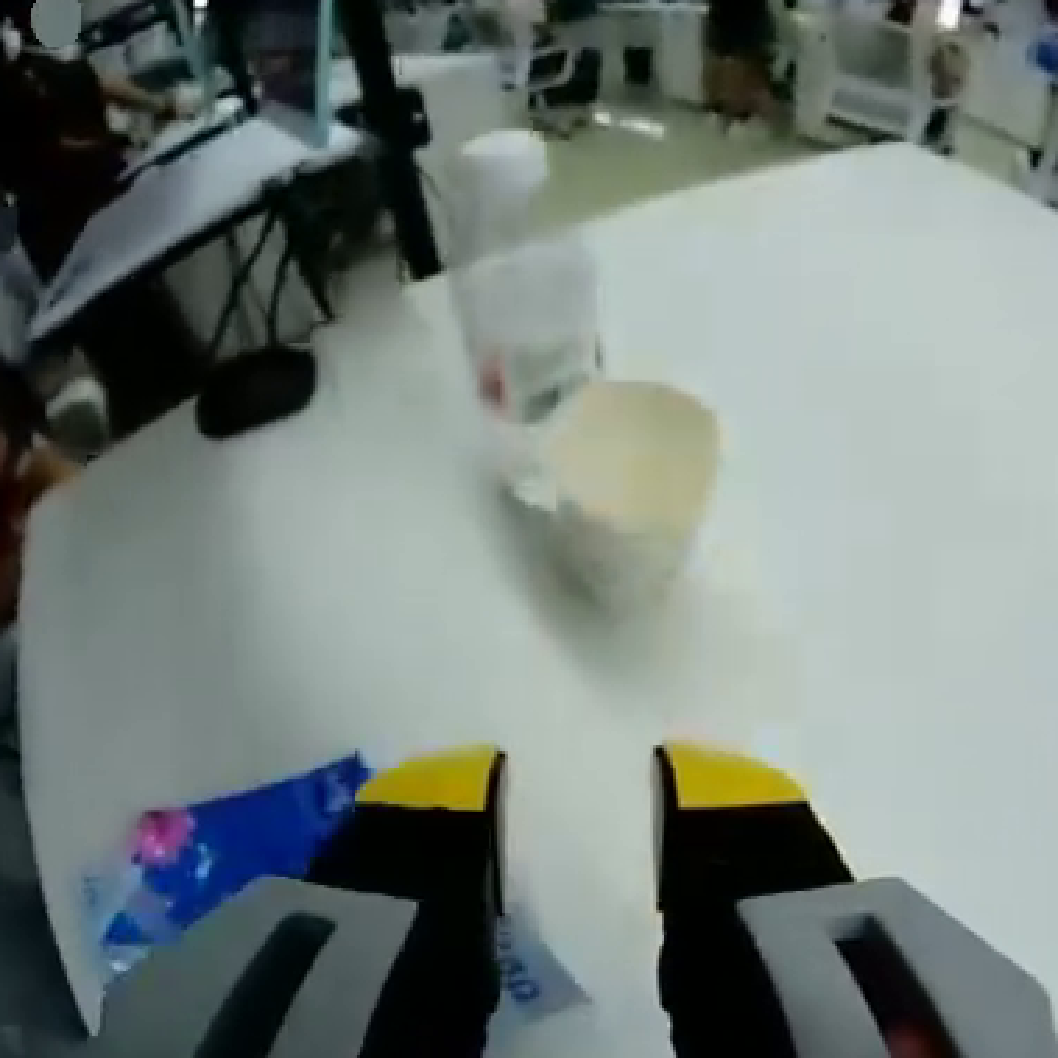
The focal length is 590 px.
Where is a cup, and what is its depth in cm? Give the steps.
Position in the image: (629, 456)
Edges: (541, 448), (699, 526)
Size in the image = √((699 - 541)² + (526 - 448)²) = 176 px
Physical size ≈ 6.1 cm
Distance from the camera = focal length × physical size / size in the image = 590 × 6.1 / 176 = 20.4 cm
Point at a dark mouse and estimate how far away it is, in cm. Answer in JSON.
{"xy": [249, 389], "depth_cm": 36.1}
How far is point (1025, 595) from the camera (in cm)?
22.3
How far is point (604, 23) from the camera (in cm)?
321.1
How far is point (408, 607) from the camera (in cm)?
26.6
